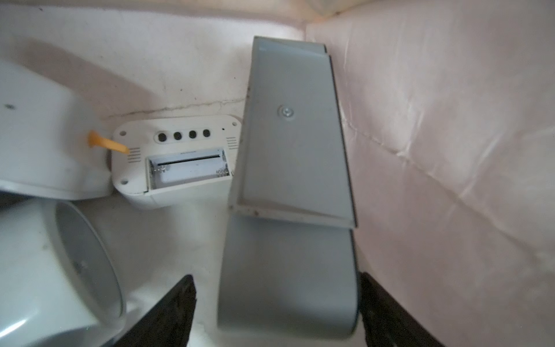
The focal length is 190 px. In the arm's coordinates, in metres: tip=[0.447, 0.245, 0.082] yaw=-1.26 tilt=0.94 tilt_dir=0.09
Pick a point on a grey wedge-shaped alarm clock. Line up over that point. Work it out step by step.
Grey wedge-shaped alarm clock: pixel (290, 150)
Going straight down, the gripper lands at: (276, 285)
Error right in the image ~ -0.008 m, ignoring height (the point only appears right of the landing spot because of the viewpoint)
Error up in the image ~ 0.045 m
Image right, in the arm's axes = (cos(yaw), sin(yaw)) = (cos(-1.26), sin(-1.26)) = (0.306, -0.952)
Image up, in the arm's axes = (-sin(yaw), cos(yaw)) = (0.952, 0.306)
Move = error right * image right + error up * image up = -0.008 * (0.306, -0.952) + 0.045 * (0.952, 0.306) = (0.040, 0.021) m
Goal = tip + move = (0.447, 0.245) + (0.040, 0.021) = (0.487, 0.266) m
Distance to move = sqrt(0.040**2 + 0.021**2) = 0.045 m
Already lined up (within 0.02 m)? 0.045 >= 0.02, so no
